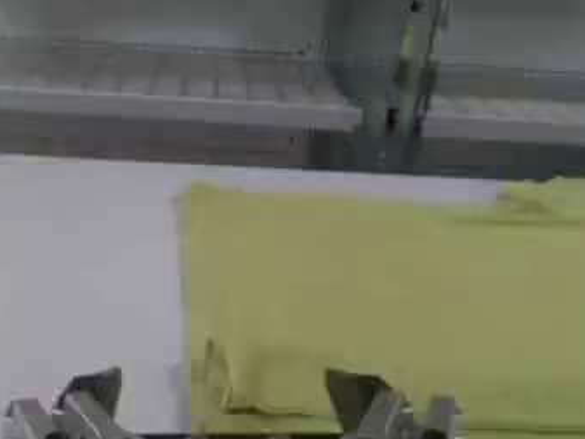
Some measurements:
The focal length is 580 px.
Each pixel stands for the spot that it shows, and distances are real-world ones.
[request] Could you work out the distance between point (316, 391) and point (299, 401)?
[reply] 1.2 centimetres.
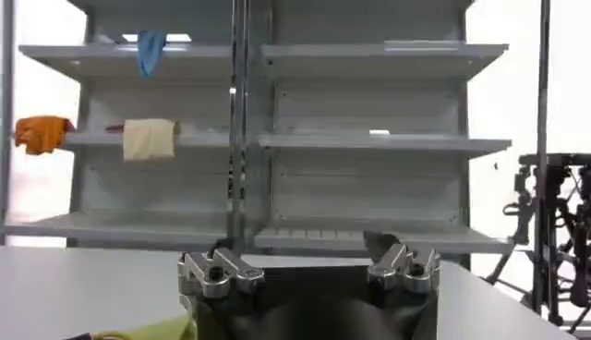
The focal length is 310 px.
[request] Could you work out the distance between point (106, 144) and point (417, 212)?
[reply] 135.9 centimetres.
